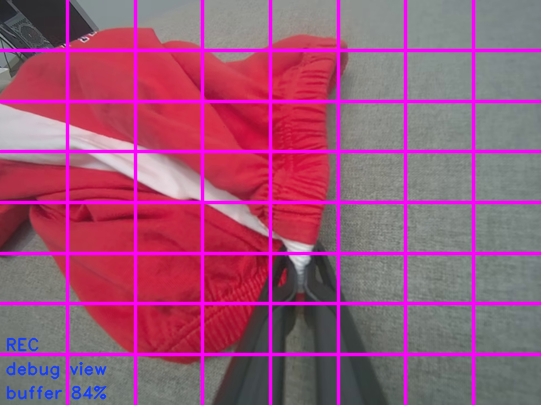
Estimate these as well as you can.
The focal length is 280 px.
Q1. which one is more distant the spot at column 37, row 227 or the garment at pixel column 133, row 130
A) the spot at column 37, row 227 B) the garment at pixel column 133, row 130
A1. A

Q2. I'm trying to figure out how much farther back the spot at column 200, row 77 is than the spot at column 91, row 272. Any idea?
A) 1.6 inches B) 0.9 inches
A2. B

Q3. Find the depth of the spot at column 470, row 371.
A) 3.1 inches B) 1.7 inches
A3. A

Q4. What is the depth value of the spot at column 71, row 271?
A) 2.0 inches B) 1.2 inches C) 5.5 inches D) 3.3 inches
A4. C

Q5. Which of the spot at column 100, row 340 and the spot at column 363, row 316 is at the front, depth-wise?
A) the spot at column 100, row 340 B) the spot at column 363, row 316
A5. B

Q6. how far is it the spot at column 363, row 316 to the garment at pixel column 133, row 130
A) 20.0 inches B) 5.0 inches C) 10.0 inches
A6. B

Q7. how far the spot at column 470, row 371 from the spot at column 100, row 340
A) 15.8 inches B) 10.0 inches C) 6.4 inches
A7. C

